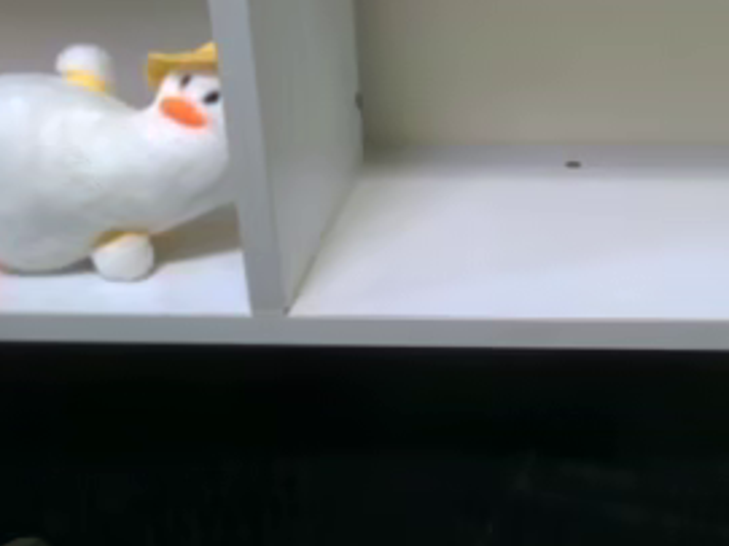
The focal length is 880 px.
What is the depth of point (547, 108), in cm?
46.5
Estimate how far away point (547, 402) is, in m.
0.406
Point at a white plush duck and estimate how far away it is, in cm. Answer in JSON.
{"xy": [76, 173], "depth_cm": 32.8}
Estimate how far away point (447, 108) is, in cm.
46.8
